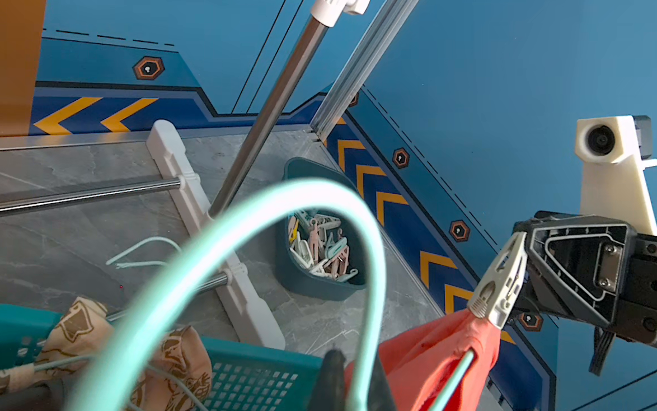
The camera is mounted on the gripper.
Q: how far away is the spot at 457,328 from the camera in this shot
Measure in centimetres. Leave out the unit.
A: 21.5
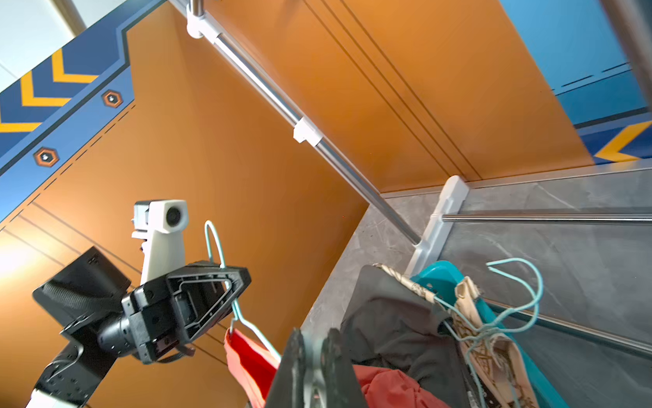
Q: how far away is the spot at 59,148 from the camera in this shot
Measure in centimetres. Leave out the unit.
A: 60.7
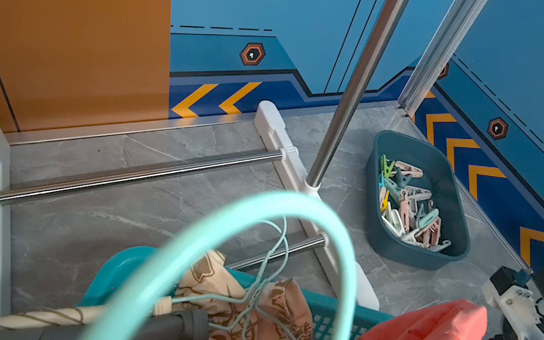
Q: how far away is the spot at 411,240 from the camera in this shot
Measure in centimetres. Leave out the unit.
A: 53.5
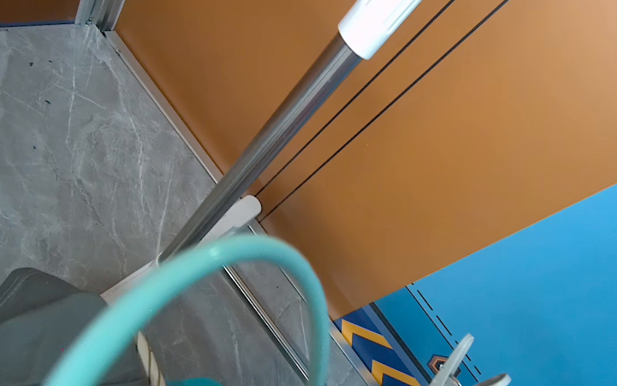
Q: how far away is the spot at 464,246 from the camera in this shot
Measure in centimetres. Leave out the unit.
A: 49.5
